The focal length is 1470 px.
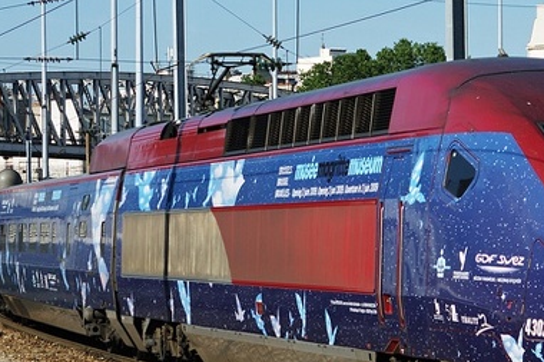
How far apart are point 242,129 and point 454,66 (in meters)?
5.26

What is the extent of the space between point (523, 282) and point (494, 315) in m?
0.52

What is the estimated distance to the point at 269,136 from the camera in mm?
18903

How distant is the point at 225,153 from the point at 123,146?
224 inches

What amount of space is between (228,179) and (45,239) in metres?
11.4

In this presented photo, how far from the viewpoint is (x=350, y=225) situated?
1613cm

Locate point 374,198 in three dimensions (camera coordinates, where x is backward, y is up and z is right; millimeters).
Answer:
(-15657, -183, 1087)

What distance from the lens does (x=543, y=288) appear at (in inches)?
497

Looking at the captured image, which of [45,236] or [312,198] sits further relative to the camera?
[45,236]

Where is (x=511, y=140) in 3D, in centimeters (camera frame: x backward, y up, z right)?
(-1354, 37, 222)

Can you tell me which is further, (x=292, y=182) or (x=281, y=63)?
(x=281, y=63)

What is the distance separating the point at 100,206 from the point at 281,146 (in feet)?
26.9

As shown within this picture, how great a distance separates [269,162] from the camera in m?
18.6

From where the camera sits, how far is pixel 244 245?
19.0 metres

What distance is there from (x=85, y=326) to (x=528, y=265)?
51.4 ft

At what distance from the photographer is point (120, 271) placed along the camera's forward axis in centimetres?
2456

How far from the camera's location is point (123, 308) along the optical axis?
24.5 meters

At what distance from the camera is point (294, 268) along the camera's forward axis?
17.5 metres

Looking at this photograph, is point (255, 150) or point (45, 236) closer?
point (255, 150)

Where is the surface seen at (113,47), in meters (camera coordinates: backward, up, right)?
(-52.60, 4.69, -5.56)

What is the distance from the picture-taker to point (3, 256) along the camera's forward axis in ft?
116

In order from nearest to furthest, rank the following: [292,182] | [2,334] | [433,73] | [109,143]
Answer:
[433,73]
[292,182]
[109,143]
[2,334]

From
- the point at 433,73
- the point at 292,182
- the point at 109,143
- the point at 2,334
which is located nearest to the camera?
the point at 433,73
